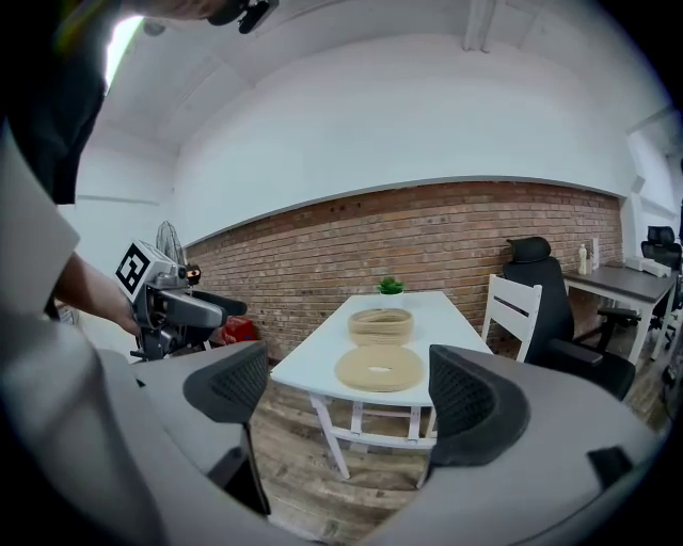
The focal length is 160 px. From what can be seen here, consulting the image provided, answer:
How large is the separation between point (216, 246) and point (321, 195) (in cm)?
150.0

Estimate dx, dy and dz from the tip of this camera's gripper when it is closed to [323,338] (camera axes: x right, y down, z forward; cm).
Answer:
(-6.4, 21.5, 48.0)

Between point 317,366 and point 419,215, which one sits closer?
point 317,366

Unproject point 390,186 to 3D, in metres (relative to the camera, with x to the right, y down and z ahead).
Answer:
(0.288, -0.500, 0.896)

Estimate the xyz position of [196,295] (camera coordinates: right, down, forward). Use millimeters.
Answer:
(-235, 44, 207)

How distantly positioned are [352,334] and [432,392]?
0.48 meters

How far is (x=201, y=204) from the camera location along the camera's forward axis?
145.2 centimetres

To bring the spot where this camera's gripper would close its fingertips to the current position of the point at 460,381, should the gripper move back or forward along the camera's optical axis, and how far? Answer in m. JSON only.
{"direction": "back", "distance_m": 0.055}

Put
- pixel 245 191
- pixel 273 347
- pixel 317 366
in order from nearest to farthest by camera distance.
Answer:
pixel 317 366 → pixel 245 191 → pixel 273 347

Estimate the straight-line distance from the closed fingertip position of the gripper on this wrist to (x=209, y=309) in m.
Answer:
0.16

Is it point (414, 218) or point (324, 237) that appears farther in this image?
point (324, 237)

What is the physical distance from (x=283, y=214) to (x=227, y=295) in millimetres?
1190

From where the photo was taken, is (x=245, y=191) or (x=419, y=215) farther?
(x=245, y=191)

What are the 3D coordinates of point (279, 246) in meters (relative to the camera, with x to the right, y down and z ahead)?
(-0.539, -0.185, 1.314)

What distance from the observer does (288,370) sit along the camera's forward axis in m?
0.41

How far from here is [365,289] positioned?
1123 mm

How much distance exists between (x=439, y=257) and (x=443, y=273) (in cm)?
10.9

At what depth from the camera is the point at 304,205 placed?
3.591ft

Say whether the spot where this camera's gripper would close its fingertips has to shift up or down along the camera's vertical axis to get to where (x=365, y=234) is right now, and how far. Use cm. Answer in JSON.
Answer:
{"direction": "up", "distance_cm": 28.9}

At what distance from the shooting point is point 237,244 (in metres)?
1.48

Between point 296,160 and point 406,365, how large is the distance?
132.3cm

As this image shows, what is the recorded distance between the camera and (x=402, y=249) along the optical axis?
1018mm

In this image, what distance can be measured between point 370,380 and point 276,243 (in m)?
1.26

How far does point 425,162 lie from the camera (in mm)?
786

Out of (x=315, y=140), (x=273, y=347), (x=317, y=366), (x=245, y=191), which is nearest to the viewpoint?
(x=317, y=366)

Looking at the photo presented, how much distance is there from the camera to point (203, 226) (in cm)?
146.8

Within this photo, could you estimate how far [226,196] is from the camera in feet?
4.22
